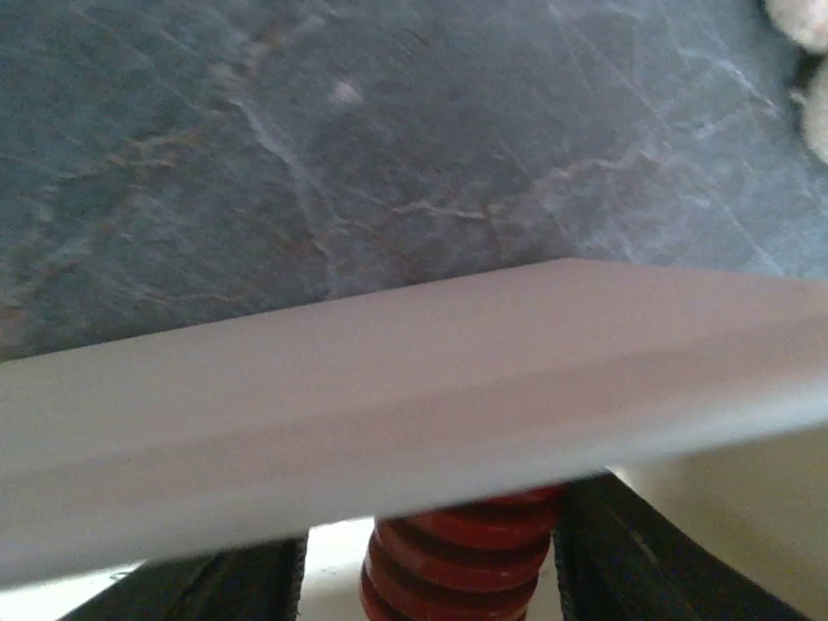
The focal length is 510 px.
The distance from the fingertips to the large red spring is 2 cm.
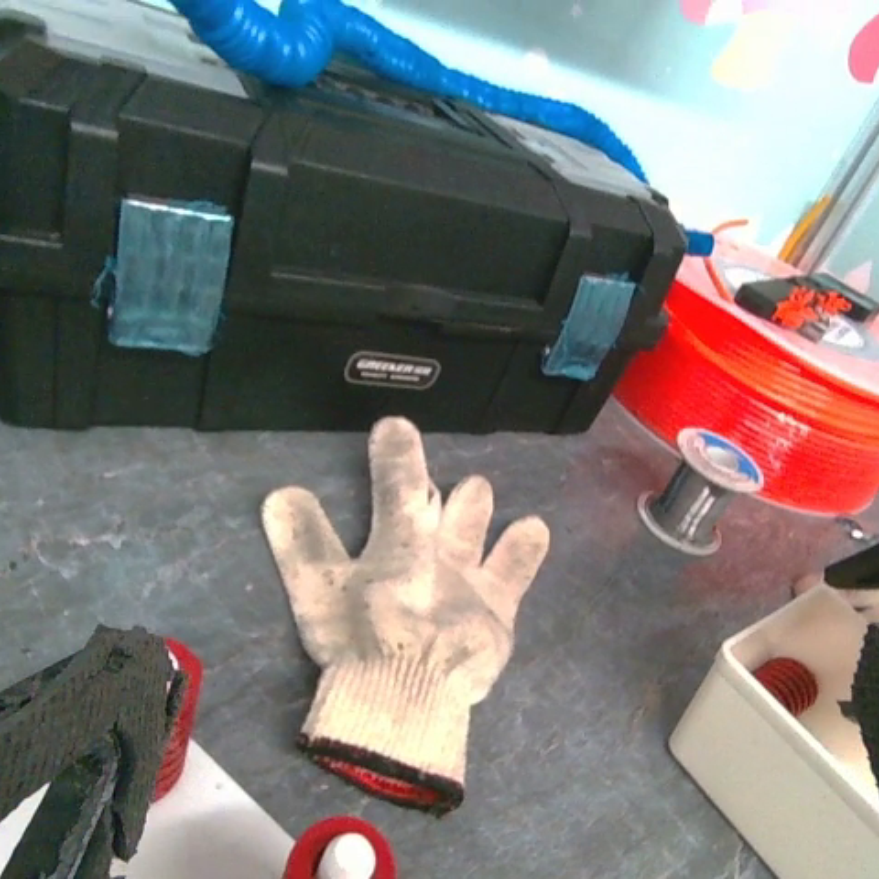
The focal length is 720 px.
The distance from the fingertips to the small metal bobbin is 39 cm.
